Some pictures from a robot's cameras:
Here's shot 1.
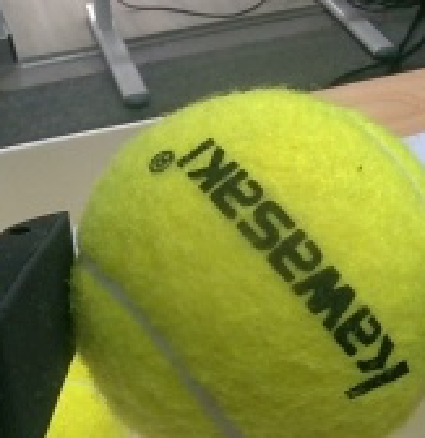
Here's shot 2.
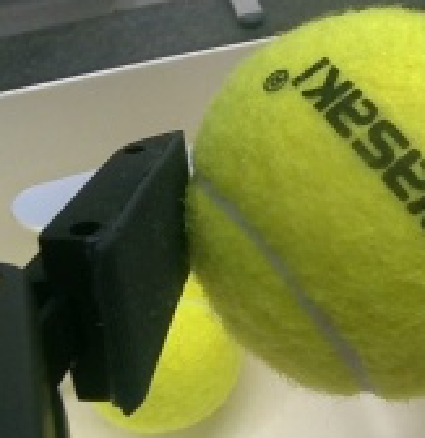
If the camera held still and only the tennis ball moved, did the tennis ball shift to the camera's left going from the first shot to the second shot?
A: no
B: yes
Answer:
A
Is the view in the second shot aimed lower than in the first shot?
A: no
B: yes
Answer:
B
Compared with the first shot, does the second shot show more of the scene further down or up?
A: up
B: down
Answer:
B
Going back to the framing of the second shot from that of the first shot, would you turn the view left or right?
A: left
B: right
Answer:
A
